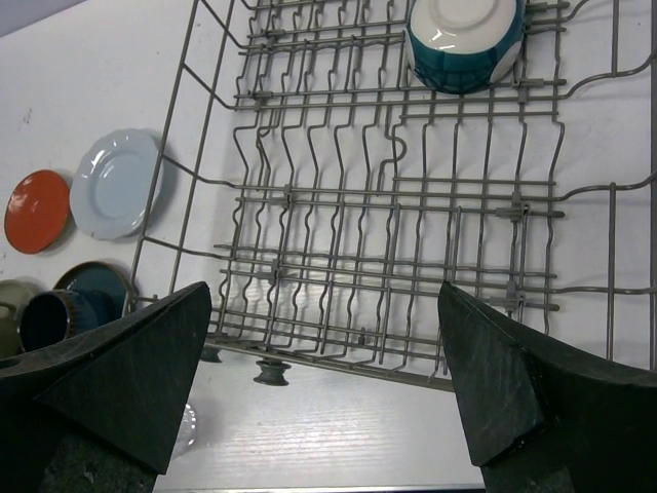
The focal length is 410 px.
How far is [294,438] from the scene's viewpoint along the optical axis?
399 millimetres

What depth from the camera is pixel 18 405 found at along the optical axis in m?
0.061

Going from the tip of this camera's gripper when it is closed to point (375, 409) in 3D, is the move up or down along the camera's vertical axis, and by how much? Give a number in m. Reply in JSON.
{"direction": "down", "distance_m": 0.138}

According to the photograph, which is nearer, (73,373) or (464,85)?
(73,373)

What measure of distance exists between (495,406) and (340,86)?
42.4cm

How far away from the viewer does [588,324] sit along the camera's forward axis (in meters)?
0.339

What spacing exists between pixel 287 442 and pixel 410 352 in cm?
15.4

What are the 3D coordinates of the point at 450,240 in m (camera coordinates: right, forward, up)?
(0.109, 0.388, 0.003)

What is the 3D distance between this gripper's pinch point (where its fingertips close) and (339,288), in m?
0.263

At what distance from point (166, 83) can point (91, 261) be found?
253mm

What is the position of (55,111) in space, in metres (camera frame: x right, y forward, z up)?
(-0.421, 0.599, 0.199)

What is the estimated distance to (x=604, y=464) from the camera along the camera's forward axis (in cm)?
6.0

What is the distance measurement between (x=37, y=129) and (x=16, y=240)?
0.586 ft

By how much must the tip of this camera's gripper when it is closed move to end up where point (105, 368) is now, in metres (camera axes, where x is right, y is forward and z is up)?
(-0.043, -0.066, -0.007)

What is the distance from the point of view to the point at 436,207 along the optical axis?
1.292ft

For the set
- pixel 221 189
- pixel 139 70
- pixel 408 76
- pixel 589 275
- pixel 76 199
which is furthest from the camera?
pixel 139 70

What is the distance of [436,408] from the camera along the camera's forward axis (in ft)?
1.200

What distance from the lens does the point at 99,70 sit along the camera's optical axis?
58.8 cm

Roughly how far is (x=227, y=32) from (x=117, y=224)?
27.6 cm

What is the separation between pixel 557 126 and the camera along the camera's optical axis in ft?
1.240

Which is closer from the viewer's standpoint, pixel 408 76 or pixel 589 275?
pixel 589 275

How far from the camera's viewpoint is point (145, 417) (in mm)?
101

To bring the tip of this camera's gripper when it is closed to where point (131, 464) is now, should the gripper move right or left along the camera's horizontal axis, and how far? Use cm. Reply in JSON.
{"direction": "left", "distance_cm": 4.3}

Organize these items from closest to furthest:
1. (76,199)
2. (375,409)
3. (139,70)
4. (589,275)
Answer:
(589,275) < (375,409) < (76,199) < (139,70)

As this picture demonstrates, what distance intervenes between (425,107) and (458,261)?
16.6cm

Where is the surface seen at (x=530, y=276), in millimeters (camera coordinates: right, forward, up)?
(172, 358, -29)
